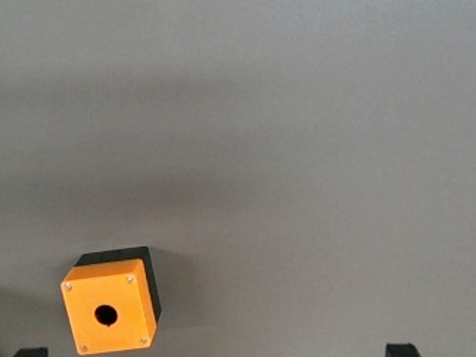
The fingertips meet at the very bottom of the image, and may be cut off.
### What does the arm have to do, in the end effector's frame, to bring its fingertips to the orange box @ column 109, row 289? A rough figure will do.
left: 12 centimetres, down: 11 centimetres and forward: 35 centimetres

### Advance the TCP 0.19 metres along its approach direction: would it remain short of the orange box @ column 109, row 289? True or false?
true

